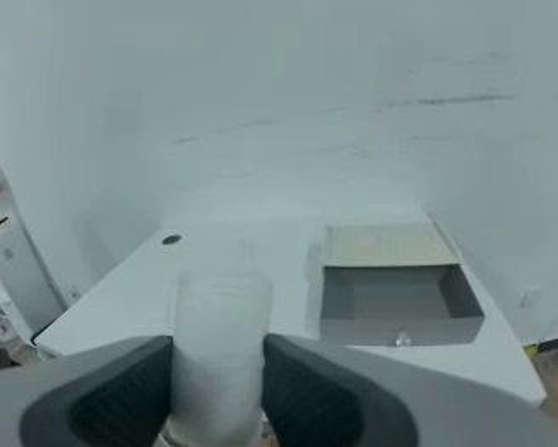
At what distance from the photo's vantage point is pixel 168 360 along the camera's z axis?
9.2 cm

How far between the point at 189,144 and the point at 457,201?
0.798m

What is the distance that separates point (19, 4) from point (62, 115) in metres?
0.580

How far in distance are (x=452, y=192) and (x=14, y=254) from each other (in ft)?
6.262

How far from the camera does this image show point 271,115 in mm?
662

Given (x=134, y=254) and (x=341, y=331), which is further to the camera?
(x=134, y=254)

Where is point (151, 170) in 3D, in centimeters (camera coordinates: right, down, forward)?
(-41.5, -17.6, 76.8)

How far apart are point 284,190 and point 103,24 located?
79.7 centimetres

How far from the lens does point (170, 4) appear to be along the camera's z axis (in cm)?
54.3

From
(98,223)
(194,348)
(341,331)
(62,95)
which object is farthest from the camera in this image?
(98,223)

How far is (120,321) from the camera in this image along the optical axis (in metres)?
0.437

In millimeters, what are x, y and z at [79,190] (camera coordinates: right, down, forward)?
(-798, -128, 840)

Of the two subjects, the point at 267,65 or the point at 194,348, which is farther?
the point at 267,65

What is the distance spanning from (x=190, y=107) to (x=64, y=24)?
24.20 inches

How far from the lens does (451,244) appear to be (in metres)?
0.434

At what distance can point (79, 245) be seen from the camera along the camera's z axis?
97.0 centimetres

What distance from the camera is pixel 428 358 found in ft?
1.036

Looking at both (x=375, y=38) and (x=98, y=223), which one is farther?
(x=98, y=223)

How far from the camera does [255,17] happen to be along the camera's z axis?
1.821ft

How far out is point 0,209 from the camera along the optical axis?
0.880m

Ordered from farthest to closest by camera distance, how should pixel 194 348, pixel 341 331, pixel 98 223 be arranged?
pixel 98 223 > pixel 341 331 > pixel 194 348

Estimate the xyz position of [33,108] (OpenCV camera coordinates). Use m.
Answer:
(-0.991, -0.480, 0.703)

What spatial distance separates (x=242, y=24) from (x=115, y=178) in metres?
0.663
